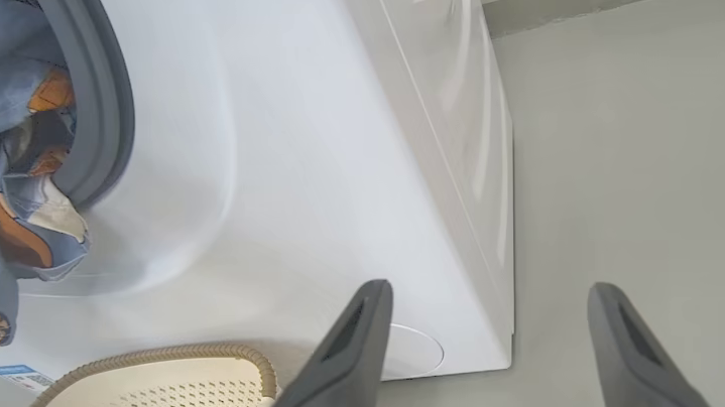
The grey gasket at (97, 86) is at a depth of 13 inches.
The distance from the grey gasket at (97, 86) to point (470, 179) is 10 inches.
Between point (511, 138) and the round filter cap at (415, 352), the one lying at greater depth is point (511, 138).
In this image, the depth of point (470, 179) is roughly 16 inches.
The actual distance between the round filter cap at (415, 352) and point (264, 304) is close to 6 inches.
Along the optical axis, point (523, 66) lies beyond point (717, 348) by 18 inches.
